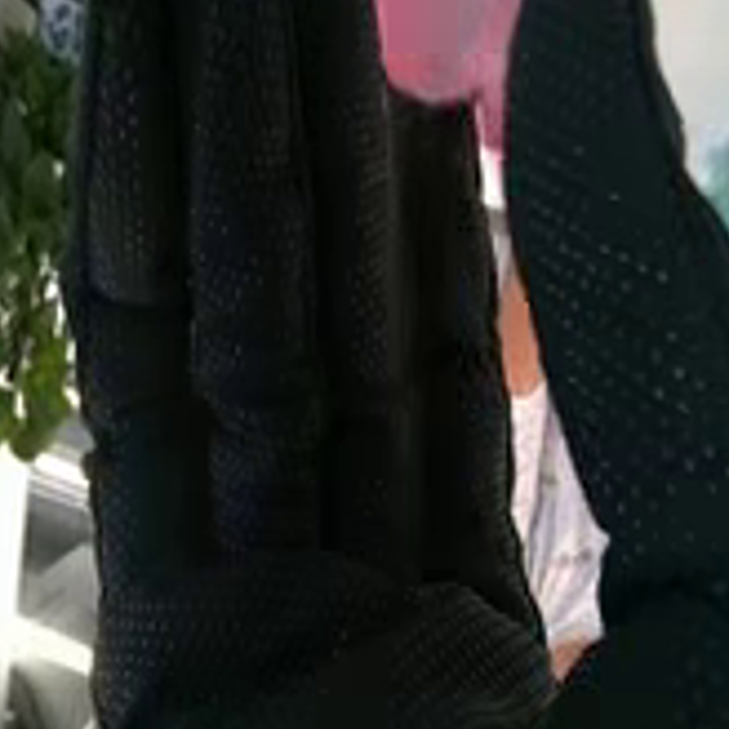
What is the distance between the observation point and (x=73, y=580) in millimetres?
2720

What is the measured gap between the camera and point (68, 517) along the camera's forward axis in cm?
273.3

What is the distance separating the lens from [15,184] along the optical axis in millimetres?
2045

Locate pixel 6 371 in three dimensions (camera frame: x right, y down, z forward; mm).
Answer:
(-1604, 19, 2103)

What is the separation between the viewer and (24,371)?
7.089ft

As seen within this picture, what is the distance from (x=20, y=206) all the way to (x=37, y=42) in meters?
0.467

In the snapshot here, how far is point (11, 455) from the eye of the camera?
232.7 centimetres

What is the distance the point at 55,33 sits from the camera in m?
2.190

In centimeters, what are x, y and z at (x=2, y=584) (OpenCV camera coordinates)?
(-179.6, 61.6, 233.9)

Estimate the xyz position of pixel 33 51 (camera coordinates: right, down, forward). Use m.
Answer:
(-1.494, -0.794, 2.099)

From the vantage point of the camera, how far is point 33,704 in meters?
2.469

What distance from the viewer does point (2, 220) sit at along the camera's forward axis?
79.54 inches

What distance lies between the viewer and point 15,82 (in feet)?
6.808
